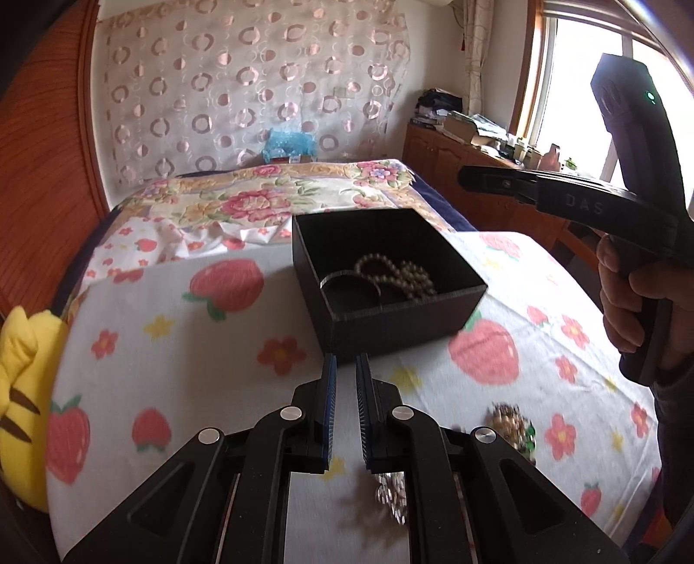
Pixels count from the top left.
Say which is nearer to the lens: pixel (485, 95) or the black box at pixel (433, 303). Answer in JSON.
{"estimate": "black box at pixel (433, 303)"}
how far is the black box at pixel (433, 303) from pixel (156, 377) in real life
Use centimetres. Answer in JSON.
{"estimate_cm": 21.1}
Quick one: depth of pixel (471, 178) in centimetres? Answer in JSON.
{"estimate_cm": 15.4}
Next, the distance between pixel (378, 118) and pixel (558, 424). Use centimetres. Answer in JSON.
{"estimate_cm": 216.5}
